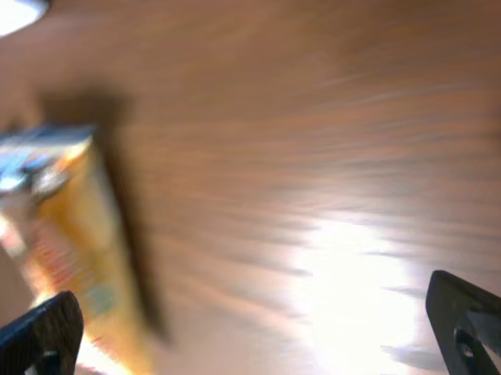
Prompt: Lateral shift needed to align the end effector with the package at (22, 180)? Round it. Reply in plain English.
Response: 13 cm to the left, approximately.

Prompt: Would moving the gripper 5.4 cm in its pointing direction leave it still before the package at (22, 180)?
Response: yes

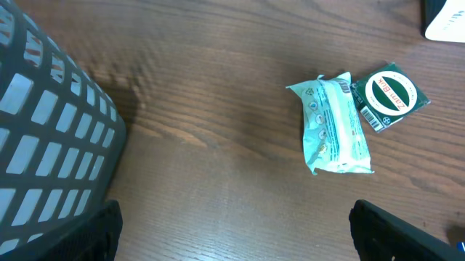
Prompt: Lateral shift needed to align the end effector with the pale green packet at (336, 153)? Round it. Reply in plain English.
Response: 11 cm to the right, approximately.

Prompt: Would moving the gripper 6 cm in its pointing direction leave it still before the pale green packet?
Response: yes

